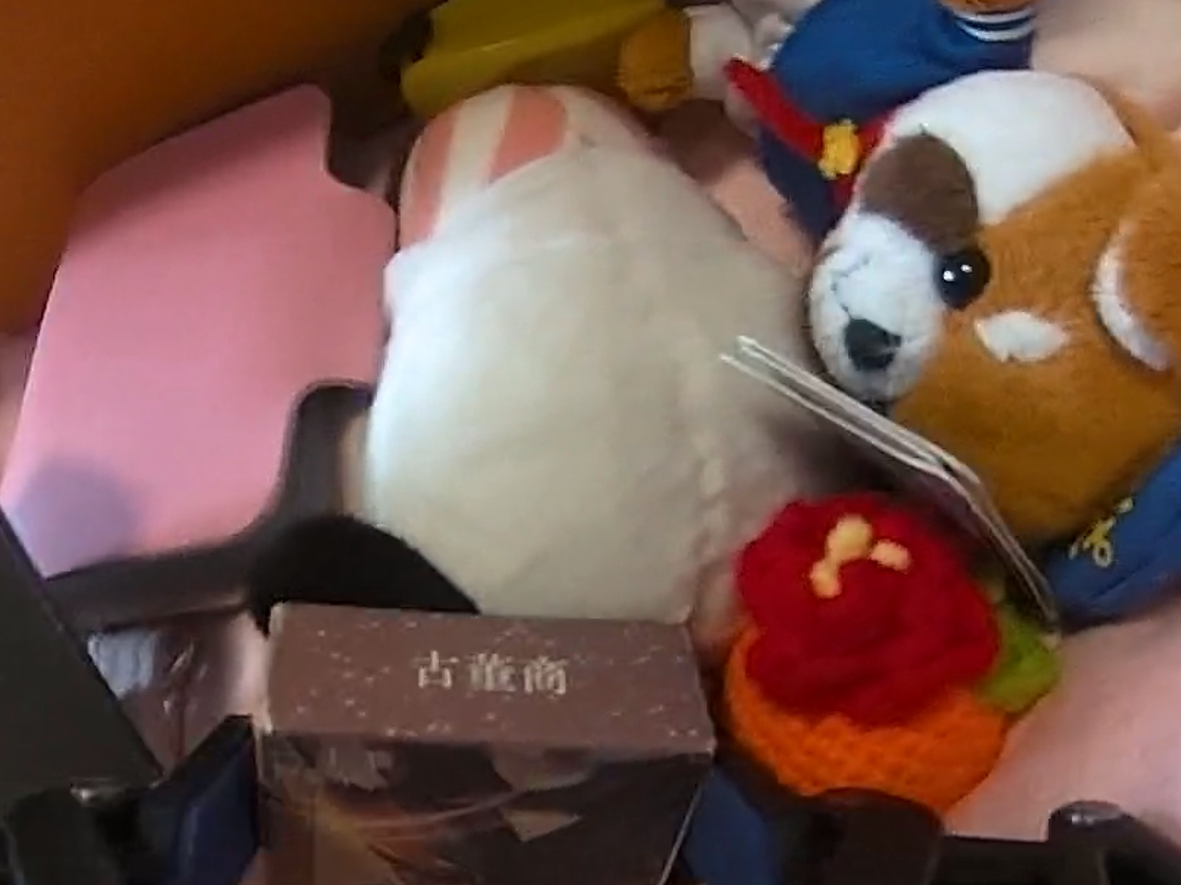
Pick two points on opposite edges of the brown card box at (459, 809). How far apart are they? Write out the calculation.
Physical size ≈ 4.6 cm
Edge pixels: (261, 809), (692, 809)
Apparent size = 692 - 261 = 431 px
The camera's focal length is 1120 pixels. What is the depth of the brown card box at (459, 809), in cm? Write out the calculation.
Distance from the camera = focal length * physical size / apparent size = 1120 * 4.6 / 431 = 12.0 cm
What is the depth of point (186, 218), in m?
0.20
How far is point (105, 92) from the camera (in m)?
0.20
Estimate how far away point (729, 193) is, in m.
0.18
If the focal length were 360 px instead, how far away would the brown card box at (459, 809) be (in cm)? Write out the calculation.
Distance from the camera = focal length * physical size / apparent size = 360 * 4.6 / 431 = 3.8 cm
